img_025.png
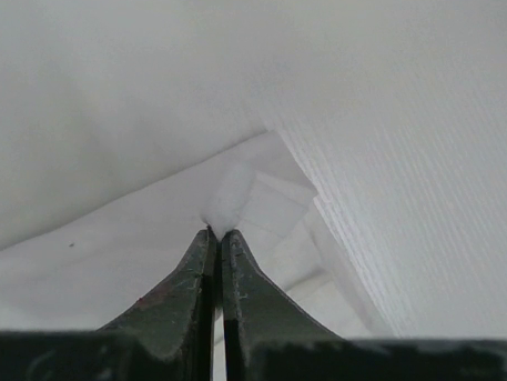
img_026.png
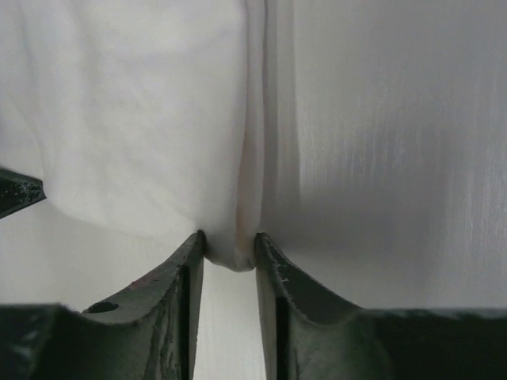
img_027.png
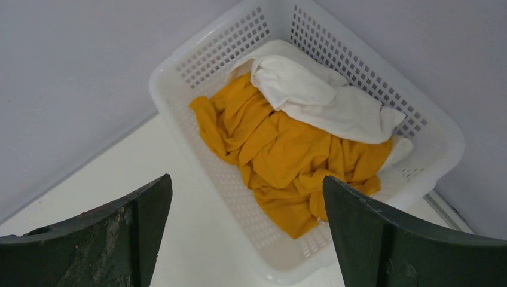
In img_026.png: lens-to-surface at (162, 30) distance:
139 millimetres
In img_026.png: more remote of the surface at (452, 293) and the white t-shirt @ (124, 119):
The white t-shirt @ (124, 119)
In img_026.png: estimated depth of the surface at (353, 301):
134 millimetres
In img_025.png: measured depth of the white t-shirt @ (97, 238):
236 millimetres
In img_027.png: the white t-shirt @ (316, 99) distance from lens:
338 millimetres
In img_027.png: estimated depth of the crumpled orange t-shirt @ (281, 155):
345 millimetres
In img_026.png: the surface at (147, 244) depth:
193 millimetres
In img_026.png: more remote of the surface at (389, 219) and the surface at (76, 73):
The surface at (76, 73)
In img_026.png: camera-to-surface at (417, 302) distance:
120 millimetres
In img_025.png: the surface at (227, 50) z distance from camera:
244 millimetres
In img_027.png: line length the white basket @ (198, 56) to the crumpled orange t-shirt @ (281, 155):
201 millimetres
